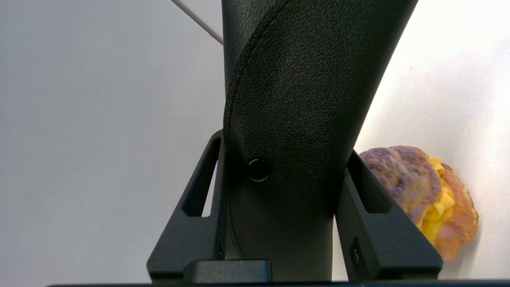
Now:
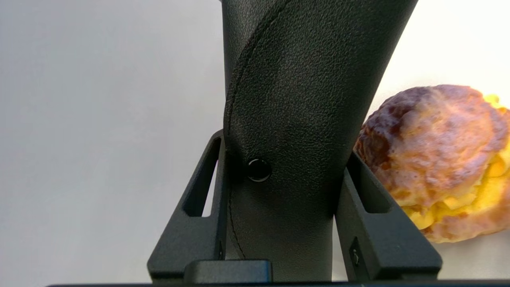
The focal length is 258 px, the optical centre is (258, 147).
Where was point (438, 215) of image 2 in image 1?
hidden
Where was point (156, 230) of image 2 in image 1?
hidden
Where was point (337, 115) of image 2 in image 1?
on the gripper
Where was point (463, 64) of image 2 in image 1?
[425, 123]
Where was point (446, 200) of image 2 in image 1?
hidden
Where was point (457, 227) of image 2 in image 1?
hidden
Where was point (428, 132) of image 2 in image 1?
[386, 186]
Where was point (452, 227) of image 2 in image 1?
hidden
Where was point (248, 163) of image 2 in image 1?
on the gripper
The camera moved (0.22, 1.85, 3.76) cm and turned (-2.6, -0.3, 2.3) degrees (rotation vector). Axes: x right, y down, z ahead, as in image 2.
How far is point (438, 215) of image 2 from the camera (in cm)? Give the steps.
In image 1: hidden, so can't triangulate
Depth by eye ≈ 11.2 cm
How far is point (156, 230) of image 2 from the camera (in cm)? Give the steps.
In image 1: hidden, so can't triangulate
Depth by eye ≈ 22.3 cm
